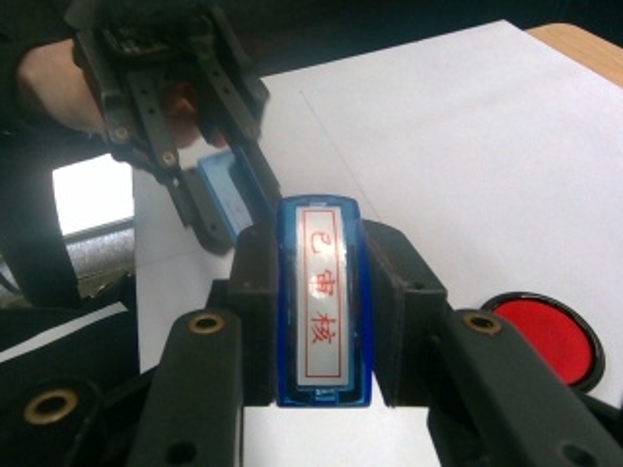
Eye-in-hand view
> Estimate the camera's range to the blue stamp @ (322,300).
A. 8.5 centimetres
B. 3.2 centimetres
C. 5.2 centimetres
A
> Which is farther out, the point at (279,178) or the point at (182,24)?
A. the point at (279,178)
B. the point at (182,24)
A
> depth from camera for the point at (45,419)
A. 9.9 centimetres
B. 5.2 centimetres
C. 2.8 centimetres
B
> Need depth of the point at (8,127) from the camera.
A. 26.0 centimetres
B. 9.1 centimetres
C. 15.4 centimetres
A
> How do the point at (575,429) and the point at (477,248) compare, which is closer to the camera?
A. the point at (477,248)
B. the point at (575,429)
B
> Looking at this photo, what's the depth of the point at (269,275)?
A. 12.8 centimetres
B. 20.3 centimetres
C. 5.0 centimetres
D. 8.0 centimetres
D
